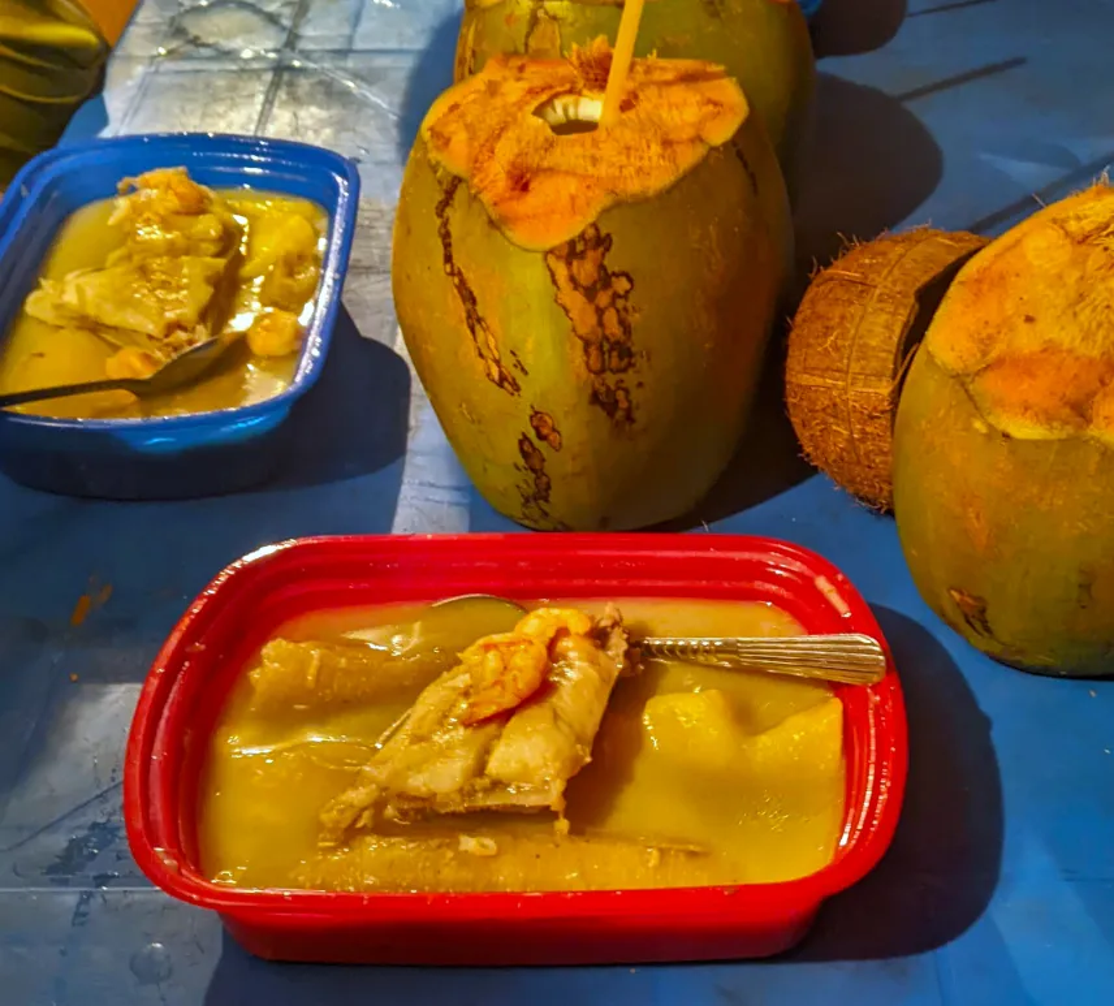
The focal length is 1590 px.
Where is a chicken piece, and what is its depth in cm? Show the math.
Pixel: (496, 725)
Endpoints: (322, 842), (626, 637)
Size in pixels = sqrt((626 - 322)^2 + (842 - 637)^2) = 367 px
Physical size: about 11.2 cm
Depth = focal length * physical size / size in pixels = 1590 * 11.2 / 367 = 48.5 cm
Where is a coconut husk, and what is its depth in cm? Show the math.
Pixel: (864, 350)
Endpoints: (823, 470), (909, 231)
Size in pixels = sqrt((909 - 823)^2 + (470 - 231)^2) = 254 px
Physical size: about 9.0 cm
Depth = focal length * physical size / size in pixels = 1590 * 9.0 / 254 = 56.3 cm
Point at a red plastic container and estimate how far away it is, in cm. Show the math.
Pixel: (540, 912)
Endpoints: (130, 743), (905, 750)
Size in pixels = sqrt((905 - 130)^2 + (750 - 743)^2) = 775 px
Physical size: about 23.7 cm
Depth = focal length * physical size / size in pixels = 1590 * 23.7 / 775 = 48.6 cm
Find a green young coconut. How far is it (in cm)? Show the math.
Pixel: (592, 284)
Endpoints: (588, 526), (596, 46)
Size in pixels = sqrt((596 - 588)^2 + (526 - 46)^2) = 480 px
Physical size: about 16.0 cm
Depth = focal length * physical size / size in pixels = 1590 * 16.0 / 480 = 53.0 cm
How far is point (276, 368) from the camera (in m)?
0.632
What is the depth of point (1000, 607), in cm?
51.5
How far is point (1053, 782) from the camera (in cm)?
52.4
